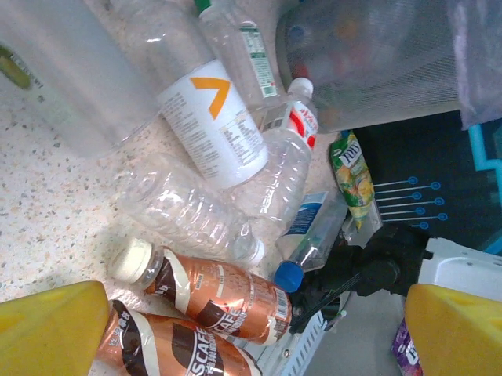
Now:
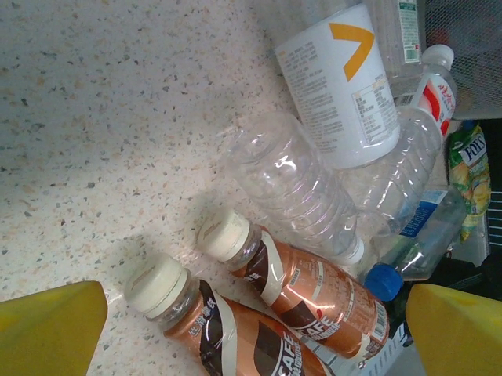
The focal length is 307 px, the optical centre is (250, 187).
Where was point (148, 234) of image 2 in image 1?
[58, 274]
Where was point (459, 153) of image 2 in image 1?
[339, 158]
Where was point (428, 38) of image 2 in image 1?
[292, 73]
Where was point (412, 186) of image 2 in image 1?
[291, 191]
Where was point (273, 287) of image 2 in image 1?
[182, 295]
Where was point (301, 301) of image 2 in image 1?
[209, 301]
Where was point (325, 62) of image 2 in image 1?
[193, 106]
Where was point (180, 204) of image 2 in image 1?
[85, 242]
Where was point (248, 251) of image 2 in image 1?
[153, 268]
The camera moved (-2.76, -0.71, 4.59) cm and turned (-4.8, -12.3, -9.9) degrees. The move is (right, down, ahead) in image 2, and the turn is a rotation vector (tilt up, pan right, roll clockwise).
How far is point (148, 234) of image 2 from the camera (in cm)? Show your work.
Same point in image 1: (58, 274)
Lens distortion: small
With the camera's turn undone = (58, 274) rotated by (4.8, 12.3, 9.9) degrees = (134, 215)
Parallax in y = 215 - 234 = -19 px
Pixels from centre = 215 - 187 = 28 px
Depth = (focal length * move down - pixels from centre * move ahead) / parallax = (307 * (-0.71) - 28 * 4.59) / (-19) = (-217.97 - 128.52) / (-19) = -346.49 / (-19) = 18.2 cm
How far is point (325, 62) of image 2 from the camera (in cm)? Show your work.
Same point in image 1: (193, 106)
Lens distortion: small
With the camera's turn undone = (193, 106) rotated by (4.8, 12.3, 9.9) degrees = (276, 76)
Parallax in x = 276 - 325 = -49 px
Pixels from centre = 276 - 250 = 26 px
Depth = (focal length * move right - pixels from centre * move ahead) / parallax = (307 * (-2.76) - 26 * 4.59) / (-49) = (-847.32 - 119.34) / (-49) = -966.66 / (-49) = 19.7 cm
